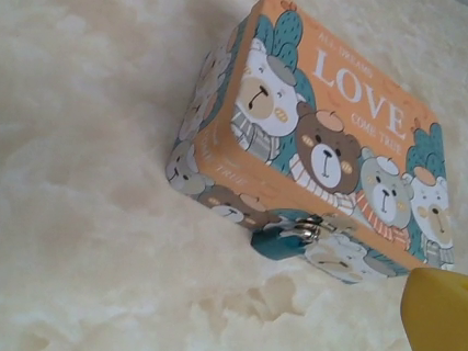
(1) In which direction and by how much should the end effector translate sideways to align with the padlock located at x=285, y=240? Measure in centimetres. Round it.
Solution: 6 to the right
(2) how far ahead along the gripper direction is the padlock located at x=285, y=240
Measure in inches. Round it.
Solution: 5
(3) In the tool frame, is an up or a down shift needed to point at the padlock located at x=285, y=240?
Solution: down
